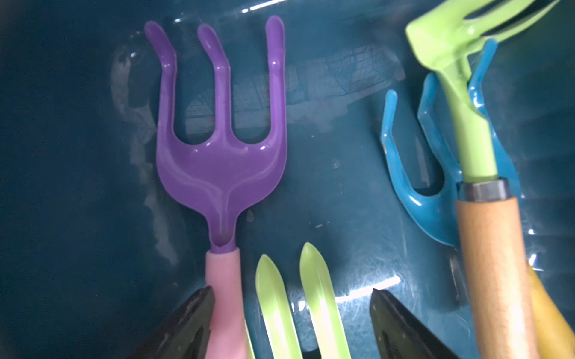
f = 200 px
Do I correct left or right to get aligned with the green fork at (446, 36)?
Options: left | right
right
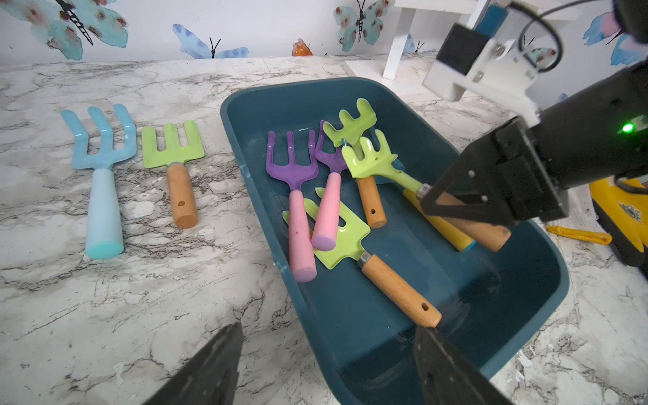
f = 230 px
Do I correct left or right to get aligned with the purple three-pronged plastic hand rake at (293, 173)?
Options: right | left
left
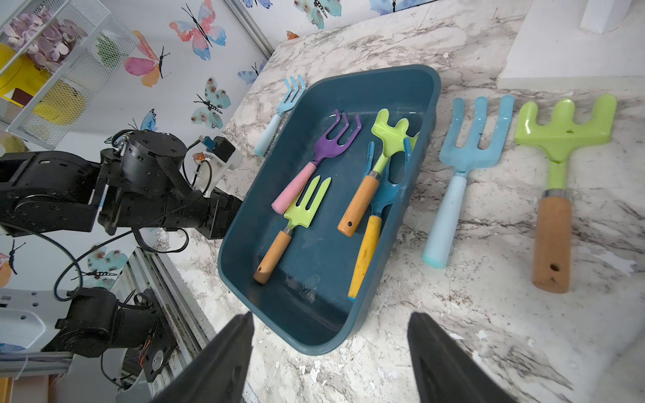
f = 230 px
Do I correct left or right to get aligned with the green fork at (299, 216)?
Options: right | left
left
